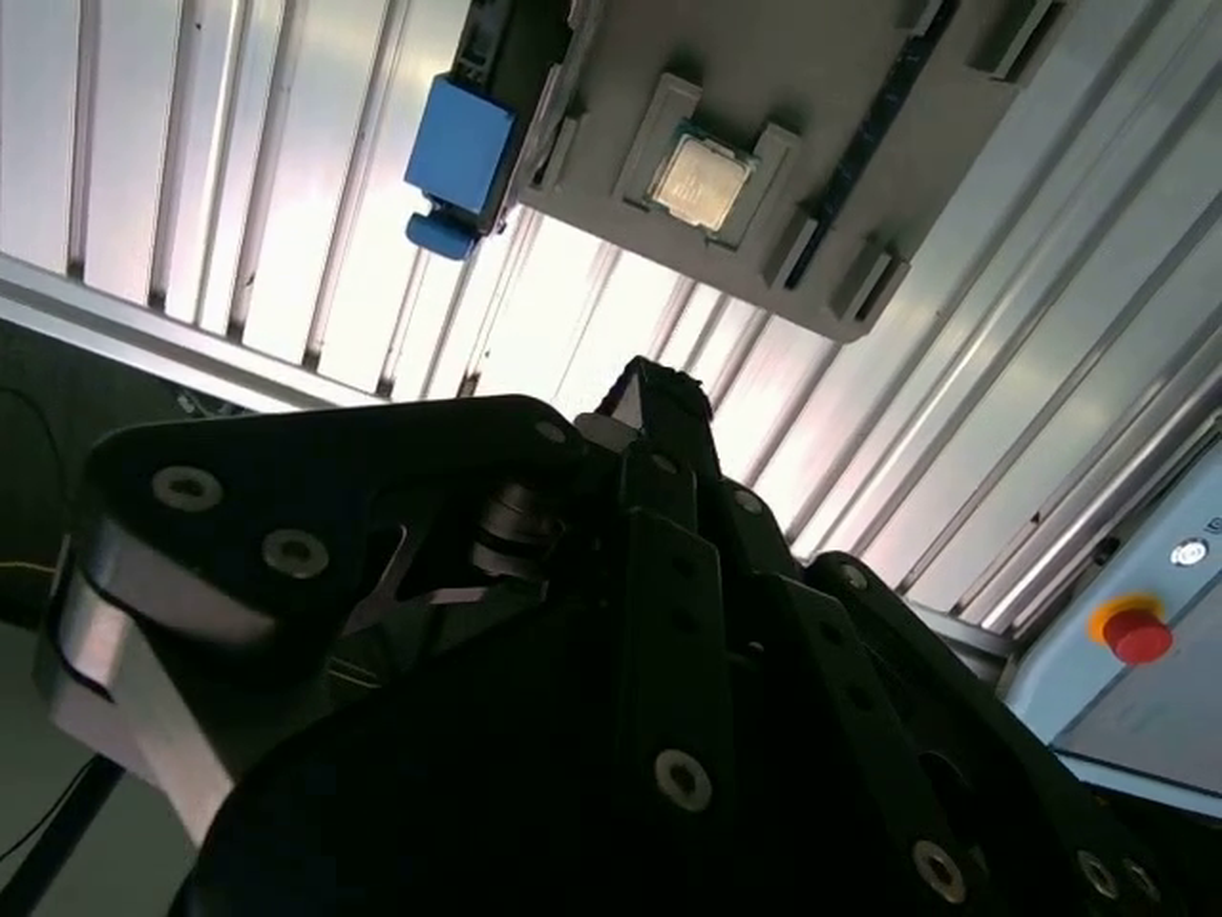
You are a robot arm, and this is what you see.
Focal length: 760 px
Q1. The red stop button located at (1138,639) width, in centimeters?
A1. 2.9cm

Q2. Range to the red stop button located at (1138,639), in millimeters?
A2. 391mm

